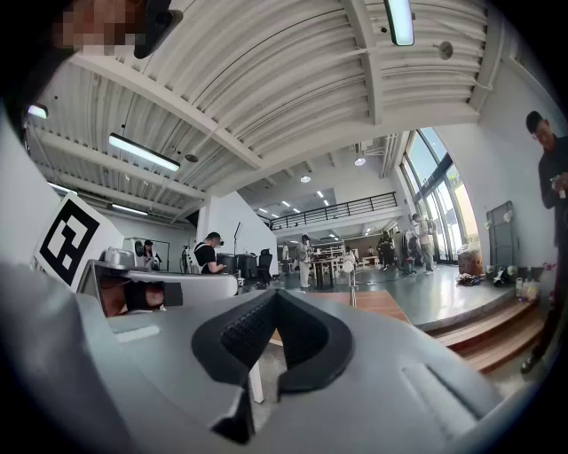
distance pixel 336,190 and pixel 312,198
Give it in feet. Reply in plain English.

Straight-line distance, pixel 336,190 to pixel 312,198: 5.3 feet.

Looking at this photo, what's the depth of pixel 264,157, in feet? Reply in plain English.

In this image, the depth of pixel 264,157 is roughly 7.4 feet.

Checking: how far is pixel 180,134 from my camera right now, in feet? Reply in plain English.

The depth of pixel 180,134 is 5.0 feet.

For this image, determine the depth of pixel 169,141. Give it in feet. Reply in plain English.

The distance from the camera to pixel 169,141 comes out to 5.2 feet.

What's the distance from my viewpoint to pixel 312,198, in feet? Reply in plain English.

The depth at pixel 312,198 is 27.7 feet.

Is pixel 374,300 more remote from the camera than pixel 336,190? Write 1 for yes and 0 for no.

0

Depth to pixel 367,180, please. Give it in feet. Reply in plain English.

The camera sees pixel 367,180 at a depth of 21.4 feet.

